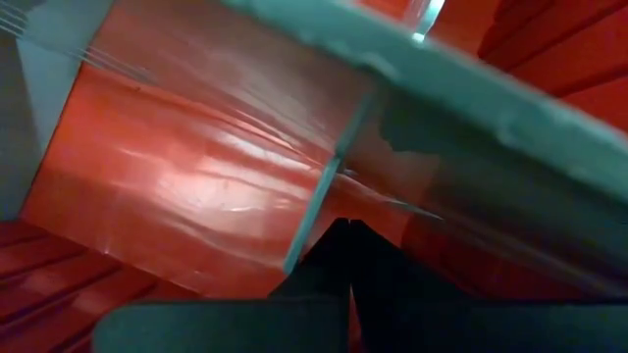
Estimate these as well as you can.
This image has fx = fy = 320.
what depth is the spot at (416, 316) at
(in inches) About 2 in.
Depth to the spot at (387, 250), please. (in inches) Roughly 3 in.
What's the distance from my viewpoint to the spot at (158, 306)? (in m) I'd say 0.04 m.
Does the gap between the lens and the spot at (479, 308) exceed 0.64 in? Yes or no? Yes.
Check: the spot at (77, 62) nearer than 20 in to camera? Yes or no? Yes.
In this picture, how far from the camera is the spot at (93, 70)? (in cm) Its depth is about 18 cm.
